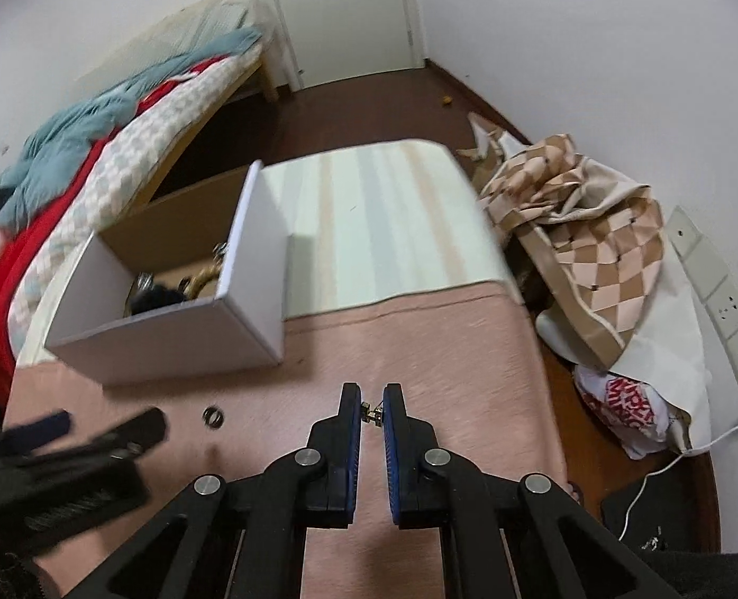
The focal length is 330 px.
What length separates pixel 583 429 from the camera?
497 millimetres

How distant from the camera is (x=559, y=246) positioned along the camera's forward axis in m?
0.539

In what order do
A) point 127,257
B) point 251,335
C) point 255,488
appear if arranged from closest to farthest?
point 255,488 → point 251,335 → point 127,257

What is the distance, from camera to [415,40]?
167.9cm

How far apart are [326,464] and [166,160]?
88.4cm

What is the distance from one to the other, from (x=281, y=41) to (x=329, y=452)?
7.704ft

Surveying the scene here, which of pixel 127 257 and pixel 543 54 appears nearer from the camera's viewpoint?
pixel 127 257

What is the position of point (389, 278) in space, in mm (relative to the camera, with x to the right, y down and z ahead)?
(13, -14, 213)

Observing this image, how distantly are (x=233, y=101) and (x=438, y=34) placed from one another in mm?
1476

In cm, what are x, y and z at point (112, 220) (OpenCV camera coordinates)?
(-49.5, -15.7, 47.3)

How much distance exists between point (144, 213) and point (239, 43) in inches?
66.18

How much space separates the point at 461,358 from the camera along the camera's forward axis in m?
0.174

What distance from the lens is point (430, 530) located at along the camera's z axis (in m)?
0.124

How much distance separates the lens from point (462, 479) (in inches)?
2.46

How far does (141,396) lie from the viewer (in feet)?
0.623

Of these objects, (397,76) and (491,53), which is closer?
(491,53)

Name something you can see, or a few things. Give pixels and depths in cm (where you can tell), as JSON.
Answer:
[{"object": "pink cloth", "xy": [427, 352], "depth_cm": 17.9}, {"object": "checked blanket", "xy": [585, 247], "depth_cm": 50.7}, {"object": "striped cloth", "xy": [374, 215], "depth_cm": 25.2}, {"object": "small metal earring", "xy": [372, 414]}, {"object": "power strip", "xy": [728, 310]}]

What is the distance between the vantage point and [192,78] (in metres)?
0.951
